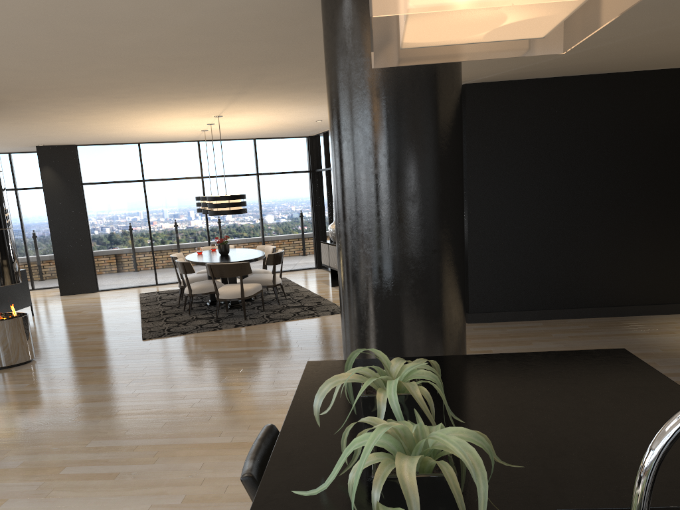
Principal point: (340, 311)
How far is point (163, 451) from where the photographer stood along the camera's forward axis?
4051 mm

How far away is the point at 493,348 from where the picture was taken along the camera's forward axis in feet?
19.5

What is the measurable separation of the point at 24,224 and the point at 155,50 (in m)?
9.10

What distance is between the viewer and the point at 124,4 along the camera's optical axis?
3152 millimetres

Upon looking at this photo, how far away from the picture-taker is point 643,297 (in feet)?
22.5

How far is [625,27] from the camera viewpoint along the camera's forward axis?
14.3 feet

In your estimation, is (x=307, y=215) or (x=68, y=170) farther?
(x=307, y=215)

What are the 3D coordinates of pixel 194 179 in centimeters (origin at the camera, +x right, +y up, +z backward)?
(-286, 258, -1150)

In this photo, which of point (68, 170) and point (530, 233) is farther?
point (68, 170)

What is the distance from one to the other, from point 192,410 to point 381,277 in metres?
2.40

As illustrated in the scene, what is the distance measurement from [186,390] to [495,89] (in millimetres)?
4593

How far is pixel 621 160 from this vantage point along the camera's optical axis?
6564 mm

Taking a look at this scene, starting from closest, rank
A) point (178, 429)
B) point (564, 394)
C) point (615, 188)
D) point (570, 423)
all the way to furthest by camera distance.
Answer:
point (570, 423) → point (564, 394) → point (178, 429) → point (615, 188)

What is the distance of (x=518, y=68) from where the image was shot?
5.80 m

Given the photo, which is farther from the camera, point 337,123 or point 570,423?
point 337,123

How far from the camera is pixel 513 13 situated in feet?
4.32

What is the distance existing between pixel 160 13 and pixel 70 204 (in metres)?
8.45

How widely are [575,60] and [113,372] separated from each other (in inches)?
214

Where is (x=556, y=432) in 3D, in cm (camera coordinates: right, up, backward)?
(55, -31, -150)

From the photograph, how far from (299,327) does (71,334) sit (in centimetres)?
310

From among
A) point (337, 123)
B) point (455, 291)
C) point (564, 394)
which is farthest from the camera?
point (455, 291)

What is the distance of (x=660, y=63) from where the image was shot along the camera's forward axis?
601 cm

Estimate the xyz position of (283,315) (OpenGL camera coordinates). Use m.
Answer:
(-0.78, -0.06, -8.06)
